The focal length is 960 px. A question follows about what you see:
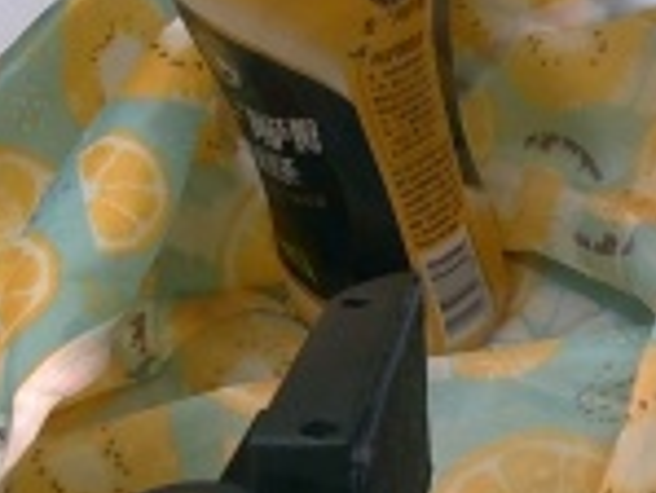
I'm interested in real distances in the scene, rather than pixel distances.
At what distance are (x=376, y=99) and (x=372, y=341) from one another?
0.129 metres

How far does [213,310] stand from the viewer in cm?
26.3

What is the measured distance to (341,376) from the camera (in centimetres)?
8.4

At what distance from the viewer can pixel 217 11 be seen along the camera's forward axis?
202 mm

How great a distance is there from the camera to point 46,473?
0.219 meters

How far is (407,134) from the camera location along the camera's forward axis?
221mm

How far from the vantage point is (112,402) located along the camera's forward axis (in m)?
0.233

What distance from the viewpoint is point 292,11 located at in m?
0.197

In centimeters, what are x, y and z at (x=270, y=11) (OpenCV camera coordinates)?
(-1.0, -4.6, 19.8)

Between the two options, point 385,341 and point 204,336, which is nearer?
point 385,341

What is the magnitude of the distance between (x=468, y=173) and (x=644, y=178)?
0.152 ft

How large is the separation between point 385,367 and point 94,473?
15.2cm

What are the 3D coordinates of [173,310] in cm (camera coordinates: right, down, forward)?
(-3.7, 1.6, 25.5)

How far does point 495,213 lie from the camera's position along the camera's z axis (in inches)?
10.26

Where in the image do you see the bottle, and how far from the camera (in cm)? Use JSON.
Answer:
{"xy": [328, 59], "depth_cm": 20.4}

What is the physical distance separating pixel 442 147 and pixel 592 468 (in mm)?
83

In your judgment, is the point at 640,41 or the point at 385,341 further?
the point at 640,41

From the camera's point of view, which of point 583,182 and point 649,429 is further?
point 583,182
